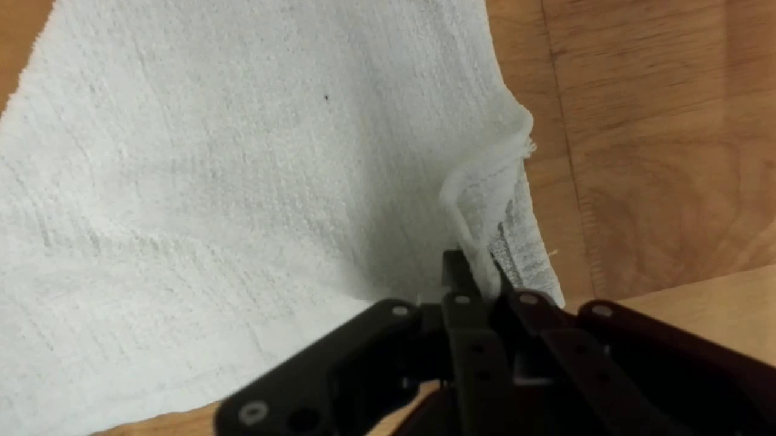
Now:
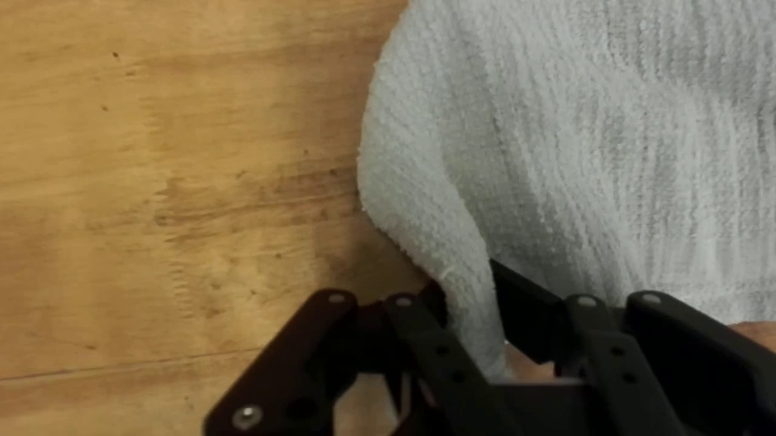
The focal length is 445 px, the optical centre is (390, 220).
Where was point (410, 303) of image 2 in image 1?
on the gripper
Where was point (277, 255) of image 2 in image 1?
out of view
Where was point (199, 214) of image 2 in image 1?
out of view
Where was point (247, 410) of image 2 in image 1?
on the gripper
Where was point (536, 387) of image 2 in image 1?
on the gripper
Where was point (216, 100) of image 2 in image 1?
out of view
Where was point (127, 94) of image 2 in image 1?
out of view
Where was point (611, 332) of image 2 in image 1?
on the gripper
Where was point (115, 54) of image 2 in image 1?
out of view
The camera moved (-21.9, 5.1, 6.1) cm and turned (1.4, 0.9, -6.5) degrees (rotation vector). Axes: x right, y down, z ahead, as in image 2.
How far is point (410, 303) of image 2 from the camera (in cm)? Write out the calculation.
Match in image 1: it moves with the camera, so can't triangulate
Depth ≈ 12.3 cm
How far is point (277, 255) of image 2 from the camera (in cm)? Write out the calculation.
Match in image 1: out of view, so can't triangulate
Depth ≈ 17.5 cm
